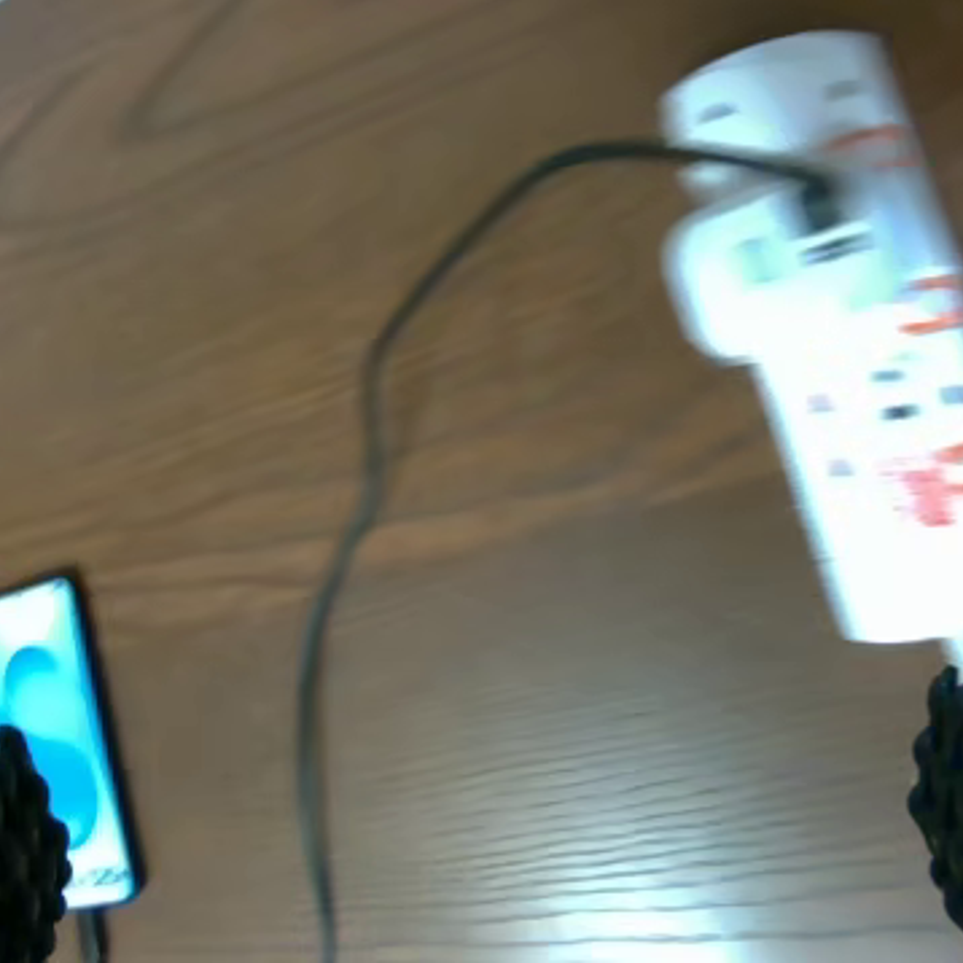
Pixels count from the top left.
* **the white adapter alignment move from the gripper's centerline:** 11 cm to the right, then 1 cm up
* **fingertips to the phone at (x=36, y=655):** 40 cm
* **forward distance from the jaw tips along the tool axis to the white adapter:** 19 cm
